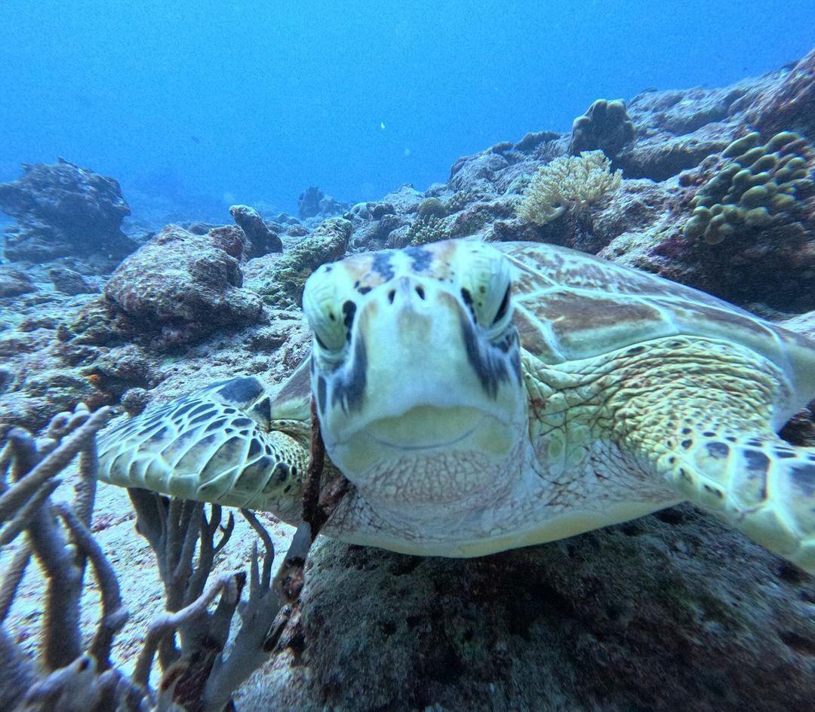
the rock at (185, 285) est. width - 0.40 m
